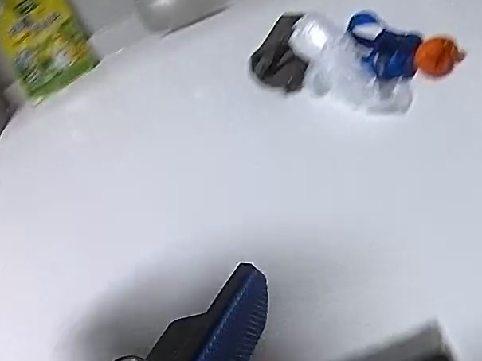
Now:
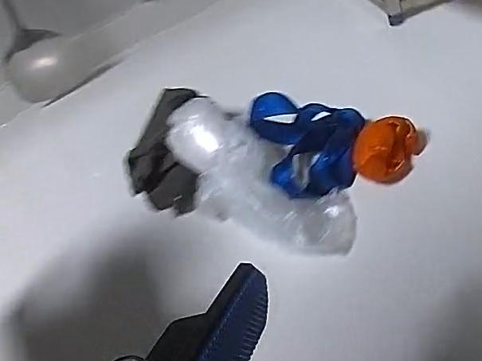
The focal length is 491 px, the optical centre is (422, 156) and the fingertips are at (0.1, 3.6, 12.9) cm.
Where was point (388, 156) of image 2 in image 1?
[436, 58]
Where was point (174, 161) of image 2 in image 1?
[290, 56]
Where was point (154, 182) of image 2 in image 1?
[273, 71]
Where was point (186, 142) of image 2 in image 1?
[304, 40]
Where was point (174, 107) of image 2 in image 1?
[294, 21]
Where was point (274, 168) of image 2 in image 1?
[362, 58]
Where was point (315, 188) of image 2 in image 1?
[388, 74]
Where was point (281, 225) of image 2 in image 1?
[364, 89]
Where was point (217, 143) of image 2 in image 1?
[325, 40]
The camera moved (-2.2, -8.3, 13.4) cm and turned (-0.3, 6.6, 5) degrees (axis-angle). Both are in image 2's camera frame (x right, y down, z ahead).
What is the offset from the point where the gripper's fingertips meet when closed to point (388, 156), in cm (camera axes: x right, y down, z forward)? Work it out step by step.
Match in image 1: (436, 58)
Lens distortion: small
Without the rotation = (436, 58) rotated by (0.3, -6.6, -5) degrees = (371, 57)
Disparity in y = 57 - 156 = -99 px
Pixels from centre = 57 - 156 = -99 px
Depth = (focal length * move down - pixels from centre * move ahead) / disparity = (491 * (-8.3) - (-99) * 13.4) / (-99) = (-4075.3 - (-1326.6)) / (-99) = -2748.7 / (-99) = 27.8 cm
Right of the camera = (x - centre x) * depth / focal length = (388 - 422) * 27.8 / 491 = -1.9 cm
Down from the camera = (y - centre y) * depth / focal length = (156 - 156) * 27.8 / 491 = 0.0 cm
From the fingertips = (right, down, depth) - fingertips = (-1.9, 0.0, 27.8) - (0.1, 3.6, 12.9) = (-2.0, -3.6, 14.9) cm
Between the fingers? no
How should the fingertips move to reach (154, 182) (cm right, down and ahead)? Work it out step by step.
Match in image 1: (273, 71)
Lens distortion: too large to triangulate
Estimated depth ~ 28.1 cm
Right of the camera ~ -17.2 cm
Down from the camera ~ 1.7 cm
From the fingertips = (right, down, depth) - fingertips = (-17.2, 1.7, 28.1) - (0.1, 3.6, 12.9) = (-17.3, -1.9, 15.2) cm
Between the fingers? no
